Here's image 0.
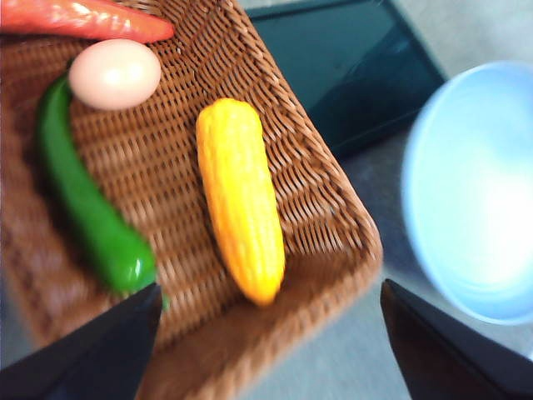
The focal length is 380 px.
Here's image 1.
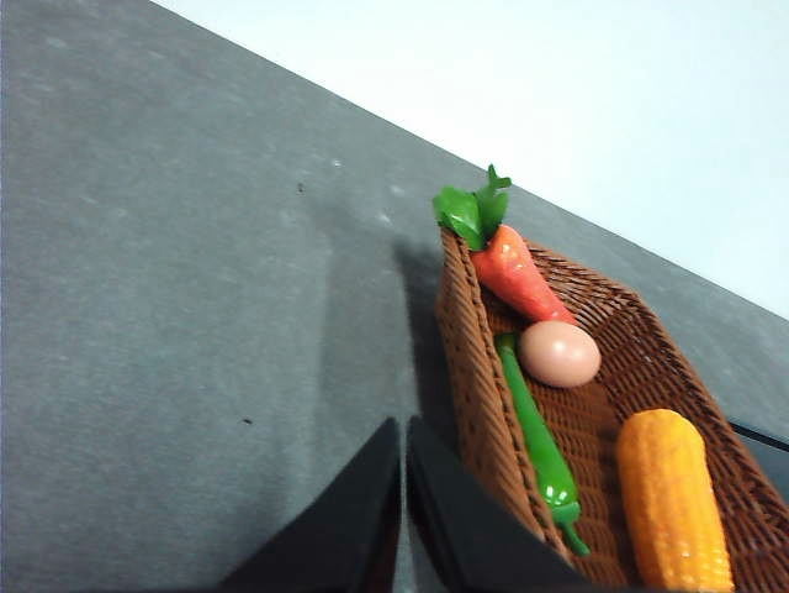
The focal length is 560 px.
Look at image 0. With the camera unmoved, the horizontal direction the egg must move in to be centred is right.
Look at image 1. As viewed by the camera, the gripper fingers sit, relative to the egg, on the left.
